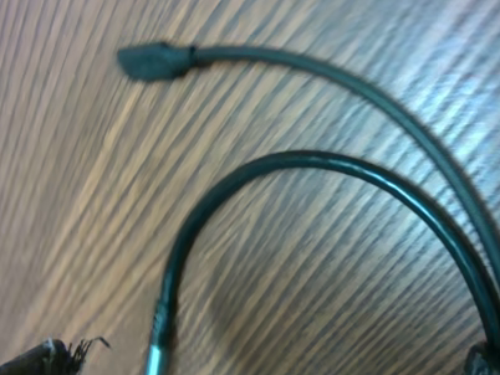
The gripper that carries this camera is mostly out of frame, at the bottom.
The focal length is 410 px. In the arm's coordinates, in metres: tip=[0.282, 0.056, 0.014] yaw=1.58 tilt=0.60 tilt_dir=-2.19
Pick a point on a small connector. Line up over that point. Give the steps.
Small connector: at (152, 62)
Where the gripper would land: (320, 328)
Error right in the picture ≈ -0.065 m
Error up in the picture ≈ 0.086 m
Picture right, in the arm's axes = (cos(yaw), sin(yaw)) = (cos(1.58), sin(1.58)) = (-0.009, 1.000)
Picture up, in the arm's axes = (-sin(yaw), cos(yaw)) = (-1.000, -0.009)
Move = error right · picture right + error up · picture up = -0.065 · (-0.009, 1.000) + 0.086 · (-1.000, -0.009) = (-0.085, -0.066) m
Goal = tip + move = (0.282, 0.056) + (-0.085, -0.066) = (0.197, -0.010) m
Length of the move = √((-0.085)² + (-0.066)²) = 0.108 m
Lined up to begin with (within 0.02 m)? 0.108 ≥ 0.02, so no
